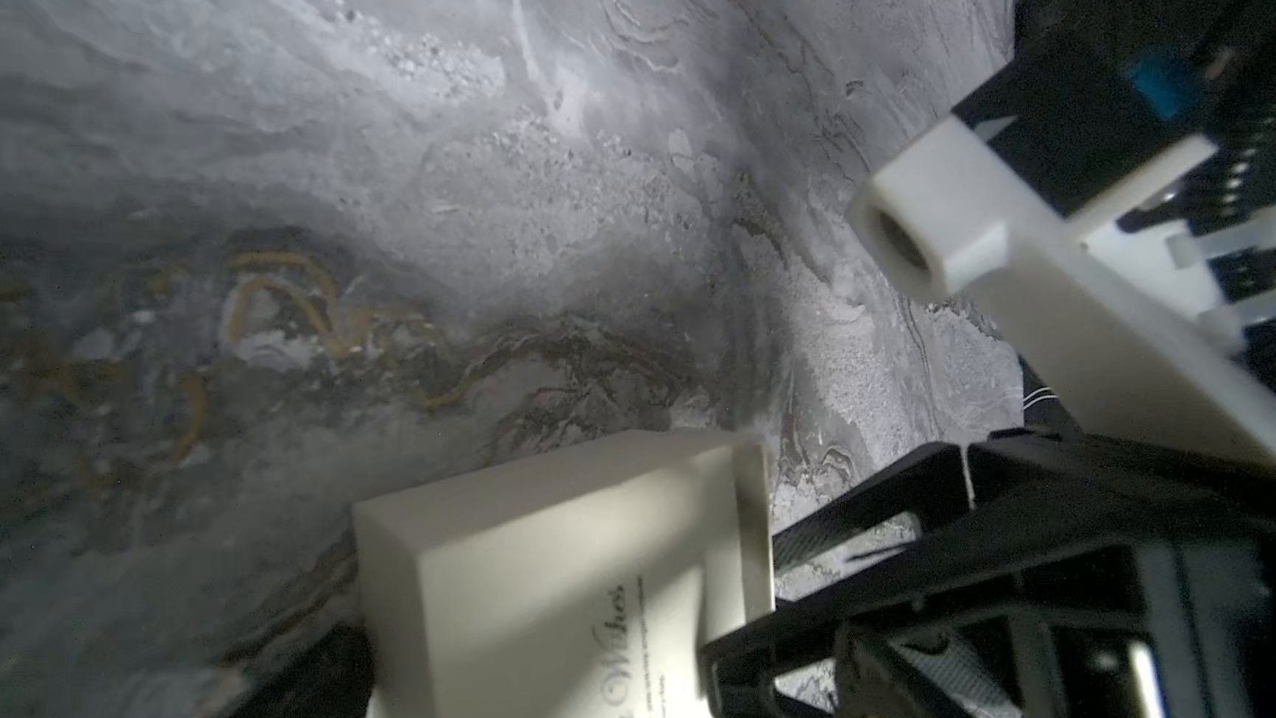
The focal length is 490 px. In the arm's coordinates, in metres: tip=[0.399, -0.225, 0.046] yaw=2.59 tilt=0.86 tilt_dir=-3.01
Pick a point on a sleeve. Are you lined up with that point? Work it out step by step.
Sleeve: pixel (541, 610)
Spot straight below the gripper: (597, 654)
Error right in the image ≈ -0.013 m
Error up in the image ≈ 0.011 m
Image right, in the arm's axes = (cos(yaw), sin(yaw)) = (cos(2.59), sin(2.59)) = (-0.852, 0.524)
Image up, in the arm's axes = (-sin(yaw), cos(yaw)) = (-0.524, -0.852)
Move = error right × image right + error up × image up = -0.013 × (-0.852, 0.524) + 0.011 × (-0.524, -0.852) = (0.005, -0.016) m
Target = tip + move = (0.399, -0.225) + (0.005, -0.016) = (0.404, -0.241) m
Length of the move = √(0.005² + (-0.016)²) = 0.017 m
Lined up (within 0.02 m)? 0.017 < 0.02, so yes
